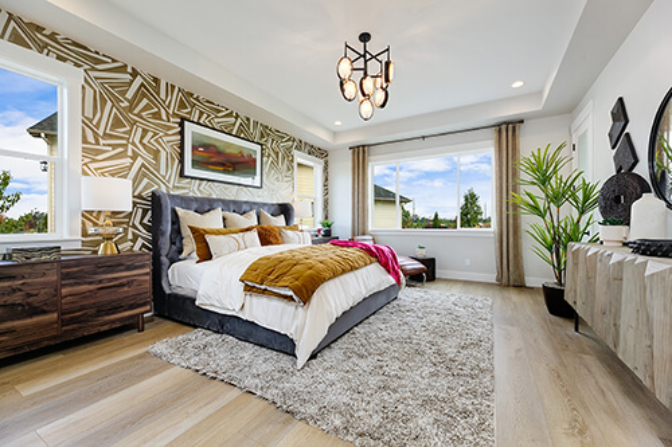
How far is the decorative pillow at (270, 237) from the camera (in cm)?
364.3
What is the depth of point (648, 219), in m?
1.870
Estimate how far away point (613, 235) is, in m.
2.154
